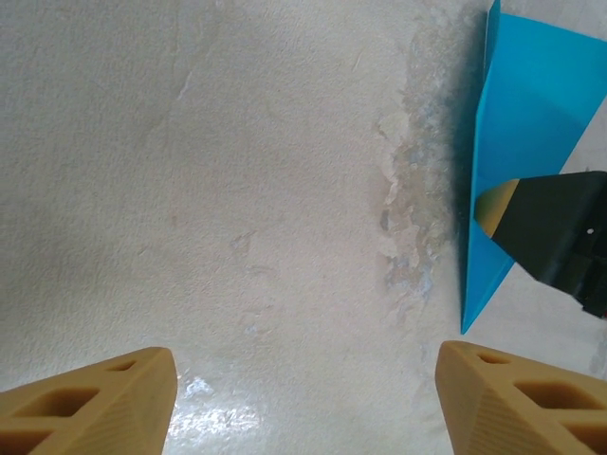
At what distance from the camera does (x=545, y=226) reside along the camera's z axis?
183 mm

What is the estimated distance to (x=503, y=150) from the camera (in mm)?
230

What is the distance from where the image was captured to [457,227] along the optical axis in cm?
23.4

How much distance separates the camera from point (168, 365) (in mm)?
91

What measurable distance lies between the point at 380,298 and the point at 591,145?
32.9 cm

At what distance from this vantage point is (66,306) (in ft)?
0.363

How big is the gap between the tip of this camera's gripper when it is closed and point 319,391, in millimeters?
93

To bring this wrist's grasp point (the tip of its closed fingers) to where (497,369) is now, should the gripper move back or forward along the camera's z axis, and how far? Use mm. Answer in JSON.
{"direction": "back", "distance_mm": 20}

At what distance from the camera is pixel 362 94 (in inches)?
6.96

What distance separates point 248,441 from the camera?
0.502ft

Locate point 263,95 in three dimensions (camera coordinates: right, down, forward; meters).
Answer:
(-0.014, -0.051, 0.145)

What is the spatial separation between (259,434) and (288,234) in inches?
3.39

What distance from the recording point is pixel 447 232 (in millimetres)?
228

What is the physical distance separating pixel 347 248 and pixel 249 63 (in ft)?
0.304

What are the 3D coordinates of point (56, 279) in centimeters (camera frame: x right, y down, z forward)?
(-7.2, 1.6, 10.9)

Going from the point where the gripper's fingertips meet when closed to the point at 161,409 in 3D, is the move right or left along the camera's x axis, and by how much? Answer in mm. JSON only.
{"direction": "left", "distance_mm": 33}

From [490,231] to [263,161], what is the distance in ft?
0.462

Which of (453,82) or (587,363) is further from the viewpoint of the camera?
(587,363)

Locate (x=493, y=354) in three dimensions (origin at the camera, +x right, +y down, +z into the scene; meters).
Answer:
(0.043, 0.029, 0.081)

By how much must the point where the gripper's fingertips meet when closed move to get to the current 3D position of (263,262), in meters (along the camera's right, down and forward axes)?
(-0.016, -0.019, 0.057)

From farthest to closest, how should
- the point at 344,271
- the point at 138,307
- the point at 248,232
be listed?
1. the point at 344,271
2. the point at 248,232
3. the point at 138,307

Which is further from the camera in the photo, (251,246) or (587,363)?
(587,363)

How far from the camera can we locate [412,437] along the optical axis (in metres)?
0.223

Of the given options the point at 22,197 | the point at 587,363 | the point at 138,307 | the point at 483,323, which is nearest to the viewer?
the point at 22,197

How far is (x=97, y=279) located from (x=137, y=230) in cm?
1.9

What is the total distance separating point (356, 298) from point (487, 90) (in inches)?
5.94

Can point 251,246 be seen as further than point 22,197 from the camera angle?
Yes
